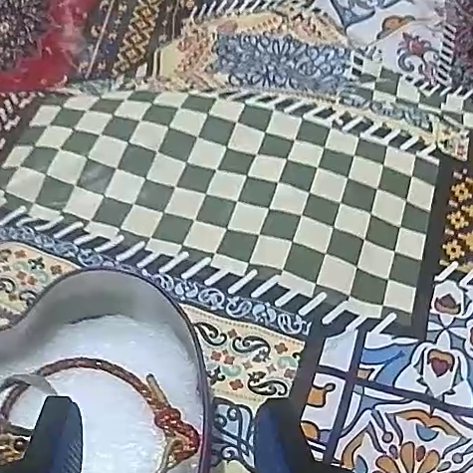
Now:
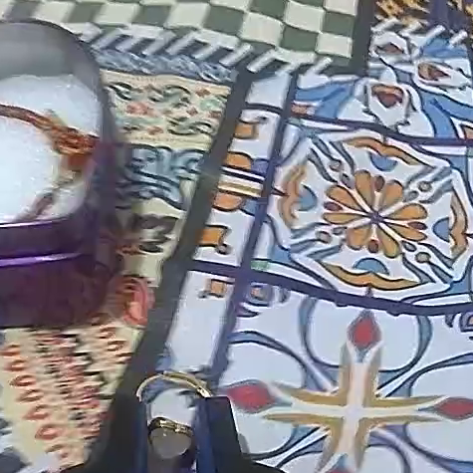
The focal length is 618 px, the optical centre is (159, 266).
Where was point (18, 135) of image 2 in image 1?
[122, 401]
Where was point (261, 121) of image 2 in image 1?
[330, 388]
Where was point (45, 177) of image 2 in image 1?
[150, 458]
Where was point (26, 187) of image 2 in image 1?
[132, 464]
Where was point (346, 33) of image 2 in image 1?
[411, 282]
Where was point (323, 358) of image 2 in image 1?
out of view
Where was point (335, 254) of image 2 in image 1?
out of view
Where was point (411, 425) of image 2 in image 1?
out of view
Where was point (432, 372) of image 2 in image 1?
out of view
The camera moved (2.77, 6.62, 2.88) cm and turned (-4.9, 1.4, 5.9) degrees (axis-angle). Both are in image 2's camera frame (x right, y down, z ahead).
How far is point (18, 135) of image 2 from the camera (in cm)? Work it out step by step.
Same point in image 1: (122, 401)
Lens distortion: small
Corrected for the turn = (122, 401) rotated by (4.9, -1.4, -5.9) degrees = (119, 351)
Shift in y = 351 - 135 = 216 px
Pixels from centre = 351 - 266 = 85 px
Depth = (focal length * move down - pixels from centre * move ahead) / shift = (618 * 6.62 - 85 * 2.88) / 216 = (4091.16 - 244.8) / 216 = 3846.36 / 216 = 17.8 cm
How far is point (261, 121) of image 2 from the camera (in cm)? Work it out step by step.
Same point in image 1: (330, 388)
Lens distortion: too large to triangulate
Depth by eye: about 19.4 cm
